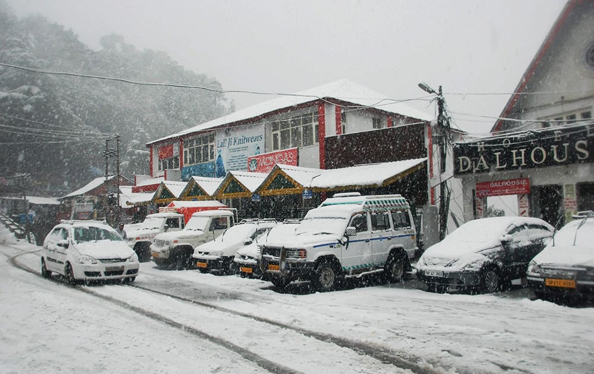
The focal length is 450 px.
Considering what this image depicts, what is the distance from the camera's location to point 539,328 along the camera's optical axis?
278 inches

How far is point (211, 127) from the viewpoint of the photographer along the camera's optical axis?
3006 centimetres

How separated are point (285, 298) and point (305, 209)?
1196cm

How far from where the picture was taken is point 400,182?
18281 millimetres

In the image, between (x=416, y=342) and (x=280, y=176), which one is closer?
(x=416, y=342)

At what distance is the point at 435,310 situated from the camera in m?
8.69

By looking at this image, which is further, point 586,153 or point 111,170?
point 111,170

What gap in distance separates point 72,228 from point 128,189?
126 ft

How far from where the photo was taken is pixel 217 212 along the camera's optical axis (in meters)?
18.0

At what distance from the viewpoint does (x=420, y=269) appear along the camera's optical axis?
424 inches

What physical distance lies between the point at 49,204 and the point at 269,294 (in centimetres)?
4965

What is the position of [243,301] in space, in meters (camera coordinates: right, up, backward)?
(-1.15, -2.47, -9.80)

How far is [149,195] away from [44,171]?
31252mm

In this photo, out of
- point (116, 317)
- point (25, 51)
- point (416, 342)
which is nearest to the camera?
point (416, 342)

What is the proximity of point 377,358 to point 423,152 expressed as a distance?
45.7 ft

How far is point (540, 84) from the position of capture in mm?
16875

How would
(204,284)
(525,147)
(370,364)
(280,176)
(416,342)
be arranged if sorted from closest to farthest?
1. (370,364)
2. (416,342)
3. (204,284)
4. (525,147)
5. (280,176)

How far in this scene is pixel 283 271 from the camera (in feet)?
35.8

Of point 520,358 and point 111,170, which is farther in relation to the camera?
point 111,170

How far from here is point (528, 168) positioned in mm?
15547

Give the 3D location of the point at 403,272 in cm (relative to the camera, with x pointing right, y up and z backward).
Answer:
(301, -244, -1290)

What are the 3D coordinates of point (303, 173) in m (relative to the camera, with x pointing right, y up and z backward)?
(0.31, 0.64, -20.67)

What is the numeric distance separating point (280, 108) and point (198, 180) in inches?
238
